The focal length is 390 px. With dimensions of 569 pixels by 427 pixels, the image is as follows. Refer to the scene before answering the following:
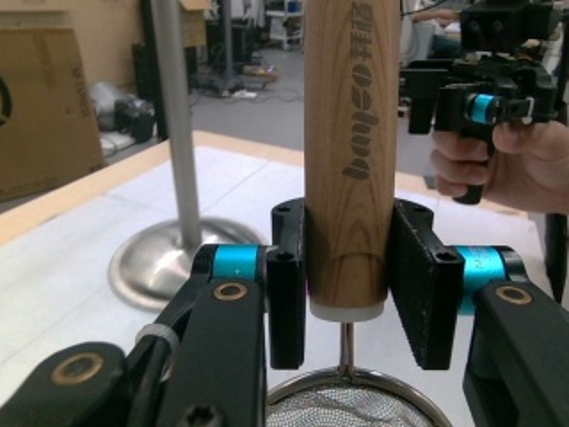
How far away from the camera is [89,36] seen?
2.717 meters

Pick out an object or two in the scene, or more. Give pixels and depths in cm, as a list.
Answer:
- handle (351, 168): 8.1 cm

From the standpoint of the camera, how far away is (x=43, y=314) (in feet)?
1.033

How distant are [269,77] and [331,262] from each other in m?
3.990

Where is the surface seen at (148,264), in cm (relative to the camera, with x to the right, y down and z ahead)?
(-12.4, 4.7, 36.3)

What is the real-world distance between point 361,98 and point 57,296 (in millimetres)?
339

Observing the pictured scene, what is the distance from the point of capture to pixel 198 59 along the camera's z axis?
3516 millimetres

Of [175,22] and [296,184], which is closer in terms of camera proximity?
[175,22]

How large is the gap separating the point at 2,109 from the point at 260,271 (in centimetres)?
188.7

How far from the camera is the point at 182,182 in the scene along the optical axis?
0.330m

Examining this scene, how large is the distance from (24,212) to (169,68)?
308 millimetres

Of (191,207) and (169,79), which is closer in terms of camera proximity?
(169,79)

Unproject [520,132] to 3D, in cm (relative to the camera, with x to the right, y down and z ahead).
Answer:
(15.2, -5.2, 23.7)

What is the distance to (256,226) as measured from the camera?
0.433 meters

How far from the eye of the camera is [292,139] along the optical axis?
2.593 m

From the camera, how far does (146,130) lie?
2.290 meters

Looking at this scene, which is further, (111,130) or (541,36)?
(111,130)

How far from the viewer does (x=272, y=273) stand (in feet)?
0.233
